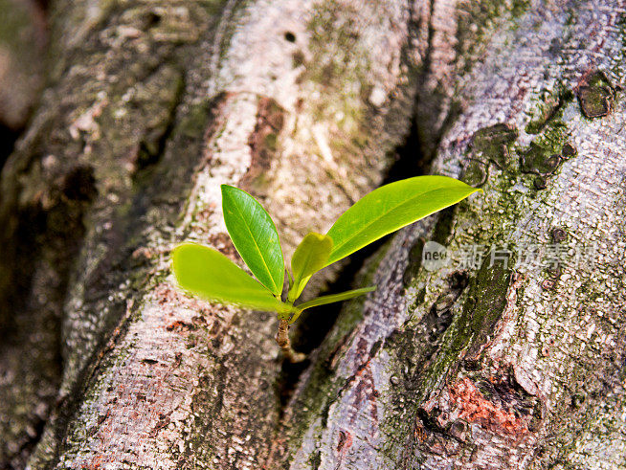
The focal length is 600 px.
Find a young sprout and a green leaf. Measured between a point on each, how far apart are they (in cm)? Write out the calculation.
Young sprout: at (307, 254), depth: about 20.8 cm
Green leaf: at (392, 211), depth: about 21.7 cm
Difference across the image: about 3.5 cm
Depth difference = 21.7 - 20.8 = 0.9 cm
Straight-line distance = sqrt(difference across the image^2 + depth difference^2) = sqrt(3.5^2 + 0.9^2) = 3.6 cm
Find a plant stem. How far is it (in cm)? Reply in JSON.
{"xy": [285, 342], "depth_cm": 24.7}
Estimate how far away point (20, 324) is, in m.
0.365
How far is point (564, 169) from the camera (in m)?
0.254
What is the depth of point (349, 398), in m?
0.258
